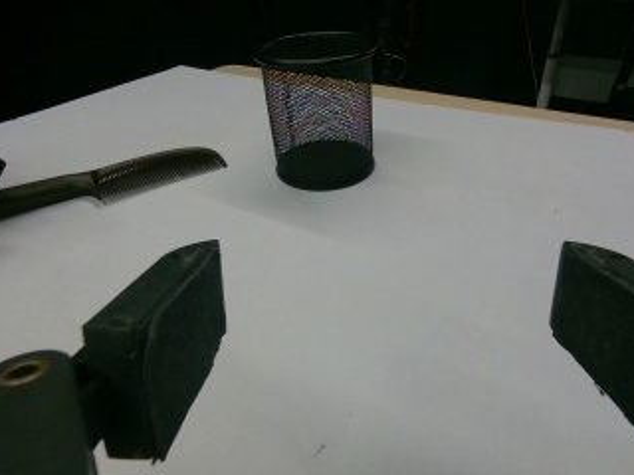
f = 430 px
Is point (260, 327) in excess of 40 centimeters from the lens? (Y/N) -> N.
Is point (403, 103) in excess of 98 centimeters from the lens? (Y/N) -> N.
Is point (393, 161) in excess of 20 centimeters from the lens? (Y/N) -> Y.
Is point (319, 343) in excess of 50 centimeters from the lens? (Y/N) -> N.
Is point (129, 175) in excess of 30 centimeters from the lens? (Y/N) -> Y.
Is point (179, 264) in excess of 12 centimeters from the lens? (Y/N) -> N.
